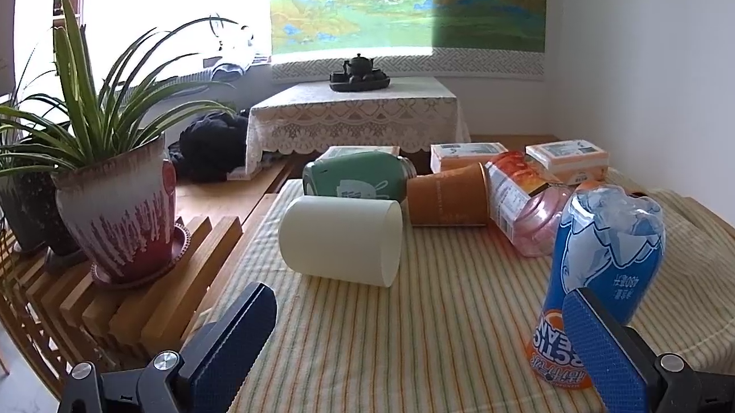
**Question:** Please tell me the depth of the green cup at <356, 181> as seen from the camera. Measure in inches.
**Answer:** 14.2 inches or so.

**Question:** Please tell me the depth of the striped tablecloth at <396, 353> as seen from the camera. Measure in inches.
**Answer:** 8.8 inches or so.

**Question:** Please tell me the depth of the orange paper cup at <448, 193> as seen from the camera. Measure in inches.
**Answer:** 14.2 inches or so.

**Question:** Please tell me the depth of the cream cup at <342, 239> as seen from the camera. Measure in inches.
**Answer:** 10.4 inches or so.

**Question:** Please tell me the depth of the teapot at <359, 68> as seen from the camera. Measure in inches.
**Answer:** 51.2 inches or so.

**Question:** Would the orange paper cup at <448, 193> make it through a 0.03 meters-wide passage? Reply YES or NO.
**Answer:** NO

